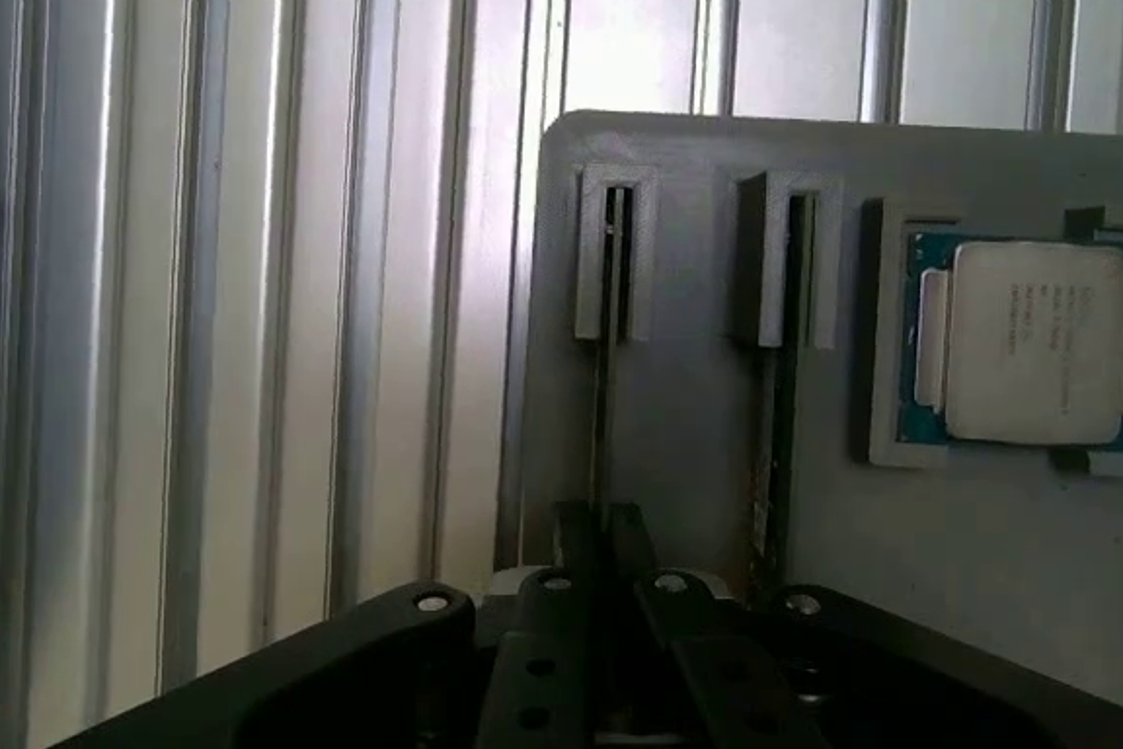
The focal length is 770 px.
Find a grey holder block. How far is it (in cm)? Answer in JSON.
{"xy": [685, 457], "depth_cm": 17.4}
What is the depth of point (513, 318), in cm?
18.2
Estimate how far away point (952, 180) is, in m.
0.173
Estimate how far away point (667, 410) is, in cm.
17.4
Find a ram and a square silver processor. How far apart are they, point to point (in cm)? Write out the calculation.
Ram: pixel (603, 383), depth ~ 17.1 cm
Square silver processor: pixel (1026, 340), depth ~ 16.0 cm
Gap in the image plane ~ 8.9 cm
Depth gap = 17.1 - 16.0 = 1.1 cm
Distance = sqrt(gap in the image plane**2 + depth gap**2) = sqrt(8.9**2 + 1.1**2) = 9.0 cm
